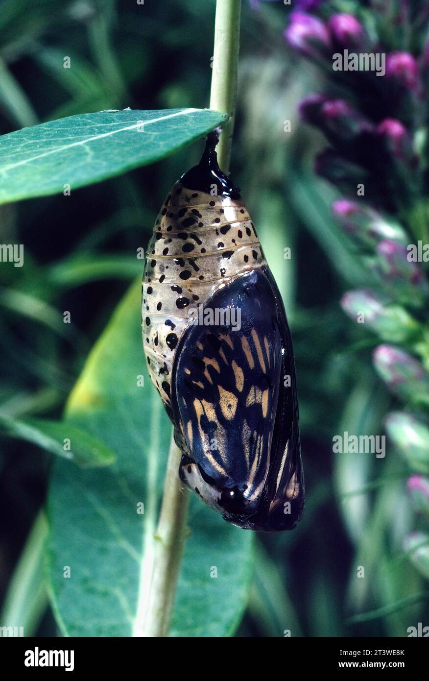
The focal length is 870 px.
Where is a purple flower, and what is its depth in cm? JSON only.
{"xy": [379, 315], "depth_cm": 7.8}
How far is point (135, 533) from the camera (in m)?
0.077
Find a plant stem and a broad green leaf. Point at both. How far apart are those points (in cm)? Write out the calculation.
Plant stem: at (167, 549), depth ≈ 5.8 cm
Broad green leaf: at (115, 515), depth ≈ 7.9 cm
Difference across the image ≈ 0.6 cm
Depth difference = 7.9 − 5.8 = 2.1 cm
Distance = √(difference across the image² + depth difference²) = √(0.6² + 2.1²) = 2.2 cm
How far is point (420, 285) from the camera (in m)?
0.077
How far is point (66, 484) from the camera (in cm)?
7.9
